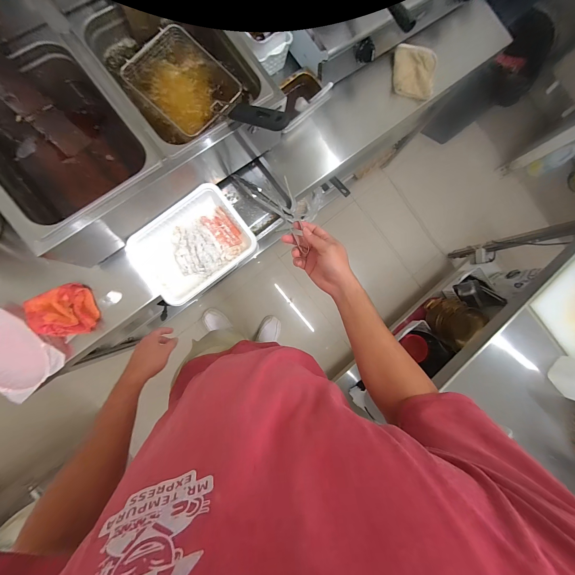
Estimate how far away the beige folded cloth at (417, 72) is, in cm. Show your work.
Edge pixels: (415, 45), (415, 100)
Real size ≈ 16.7 cm
Apparent size = 100 − 45 = 55 px
Focal length ≈ 250 px
Depth = focal length × real size / apparent size = 250 × 16.7 / 55 = 75.9 cm
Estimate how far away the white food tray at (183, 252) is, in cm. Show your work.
Edge pixels: (143, 280), (237, 211)
Real size ≈ 28.5 cm
Apparent size = √((237 − 143)² + (280 − 211)²) = 117 px
Depth = focal length × real size / apparent size = 250 × 28.5 / 117 = 60.9 cm
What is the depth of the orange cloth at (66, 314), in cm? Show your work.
Edge pixels: (23, 311), (100, 311)
Real size ≈ 17.6 cm
Apparent size = 100 − 23 = 77 px
Depth = focal length × real size / apparent size = 250 × 17.6 / 77 = 57.1 cm
